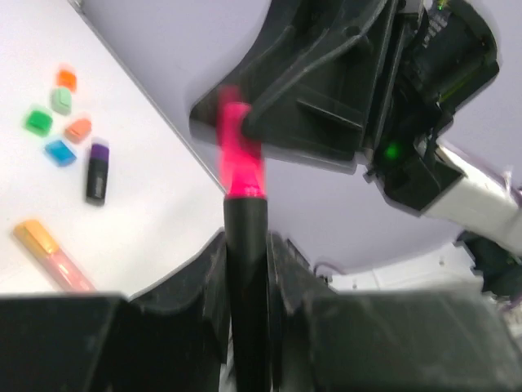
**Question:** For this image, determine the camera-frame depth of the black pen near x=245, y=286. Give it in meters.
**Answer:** 0.113 m

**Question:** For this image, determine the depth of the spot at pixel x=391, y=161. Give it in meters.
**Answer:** 0.256 m

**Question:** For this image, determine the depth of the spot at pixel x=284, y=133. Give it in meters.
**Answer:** 0.132 m

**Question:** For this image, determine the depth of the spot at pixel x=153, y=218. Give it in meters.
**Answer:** 0.495 m

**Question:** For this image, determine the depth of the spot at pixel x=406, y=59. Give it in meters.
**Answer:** 0.213 m

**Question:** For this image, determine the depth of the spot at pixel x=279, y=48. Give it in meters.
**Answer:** 0.149 m

